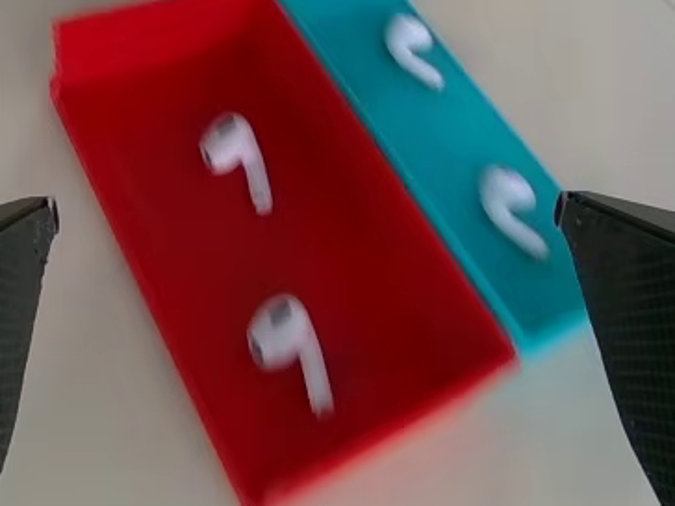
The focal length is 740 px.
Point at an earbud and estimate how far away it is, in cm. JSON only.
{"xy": [282, 338], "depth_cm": 21.7}
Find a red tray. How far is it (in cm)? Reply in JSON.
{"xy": [147, 184], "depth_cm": 25.4}
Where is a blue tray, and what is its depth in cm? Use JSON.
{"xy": [440, 138], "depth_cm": 28.7}
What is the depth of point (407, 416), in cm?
20.7
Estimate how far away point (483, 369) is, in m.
0.210
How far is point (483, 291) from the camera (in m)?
0.234
